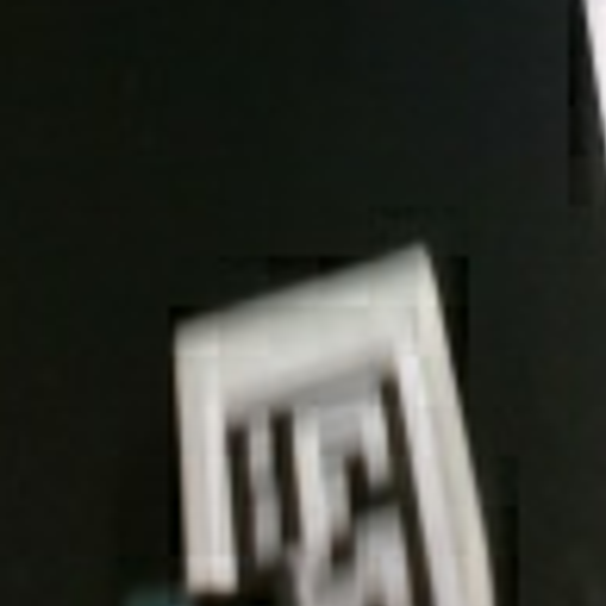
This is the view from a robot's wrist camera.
| the spot at x=140, y=402 vs the spot at x=515, y=9 nearer camera | spot at x=140, y=402 |
| the spot at x=515, y=9 → the spot at x=140, y=402 length (centimetres) | 6.7 |
| sensor-to-spot at x=46, y=228 distance (centimetres) | 14.0 |
| the spot at x=440, y=259 camera range (centimetres) | 13.2 |
| measured distance the spot at x=46, y=228 to the spot at x=440, y=259 (centimetres) | 5.4 |
| the spot at x=28, y=459 / the spot at x=140, y=471 distance (centimetres) | 1.4 |
